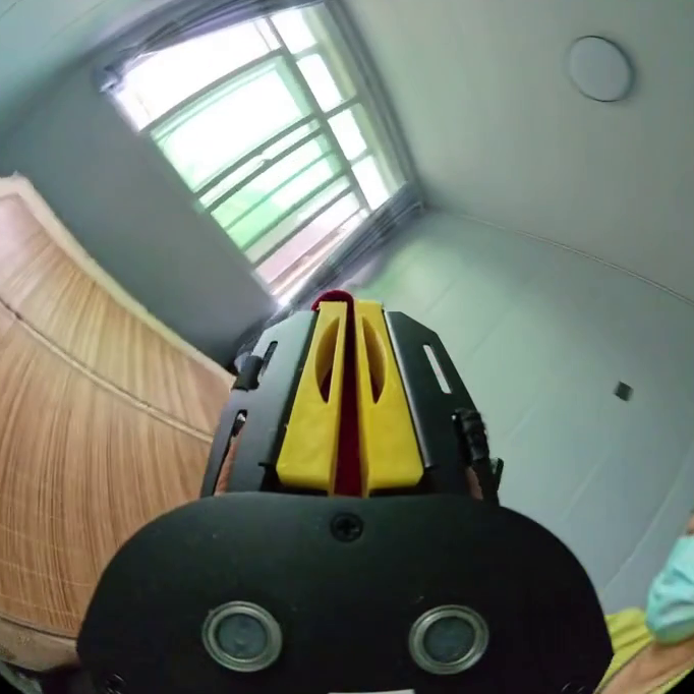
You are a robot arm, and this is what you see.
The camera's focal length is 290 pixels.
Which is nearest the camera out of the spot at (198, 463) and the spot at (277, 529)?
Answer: the spot at (277, 529)
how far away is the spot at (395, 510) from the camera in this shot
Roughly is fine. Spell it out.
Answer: five centimetres
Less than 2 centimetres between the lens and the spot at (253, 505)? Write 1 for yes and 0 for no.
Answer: 0
